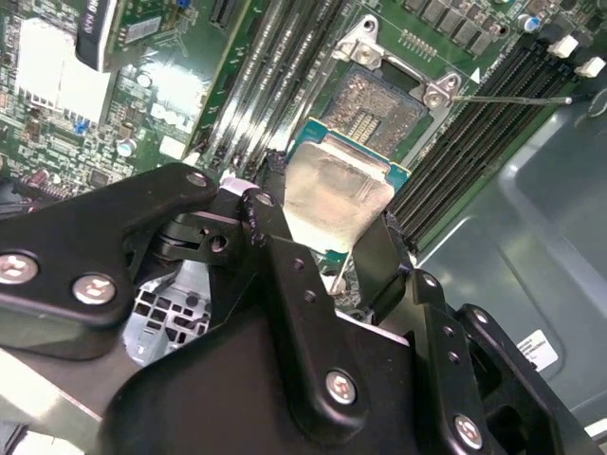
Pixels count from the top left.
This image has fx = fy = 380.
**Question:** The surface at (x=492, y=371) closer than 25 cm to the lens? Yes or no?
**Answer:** Yes.

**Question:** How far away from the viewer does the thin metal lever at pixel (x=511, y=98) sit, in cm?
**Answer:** Looks like 20.7 cm.

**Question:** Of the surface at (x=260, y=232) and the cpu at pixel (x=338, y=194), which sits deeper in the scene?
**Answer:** The farther one is the cpu at pixel (x=338, y=194).

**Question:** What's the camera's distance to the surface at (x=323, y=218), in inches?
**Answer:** The surface at (x=323, y=218) sits about 6.0 in away.

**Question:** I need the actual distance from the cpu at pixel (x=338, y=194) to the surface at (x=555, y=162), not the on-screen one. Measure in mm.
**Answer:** Estimated: 143 mm.

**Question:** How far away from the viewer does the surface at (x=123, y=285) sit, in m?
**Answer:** I'd estimate 0.064 m.

